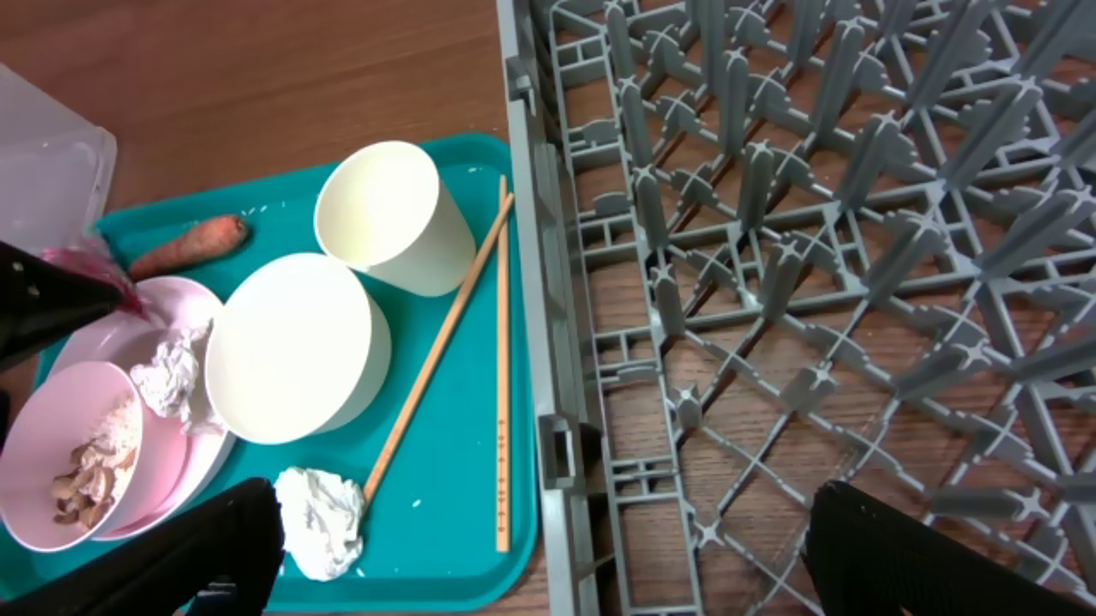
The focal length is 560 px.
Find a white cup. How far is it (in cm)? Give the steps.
Location: (374, 233)
Edge pixels: (329, 179), (473, 251)
Apparent size = sqrt((473 - 329)^2 + (251 - 179)^2) = 161 px
Actual size: about 9.3 cm
Distance = focal length * actual size / apparent size = 560 * 9.3 / 161 = 32.3 cm
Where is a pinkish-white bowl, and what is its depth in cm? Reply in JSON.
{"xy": [62, 413], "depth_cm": 39.4}
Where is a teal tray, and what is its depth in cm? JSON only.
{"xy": [432, 565], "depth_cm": 32.0}
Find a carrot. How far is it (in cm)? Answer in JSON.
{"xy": [214, 238], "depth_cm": 41.7}
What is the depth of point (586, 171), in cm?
37.2
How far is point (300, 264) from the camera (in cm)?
36.0
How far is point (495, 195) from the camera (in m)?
0.385
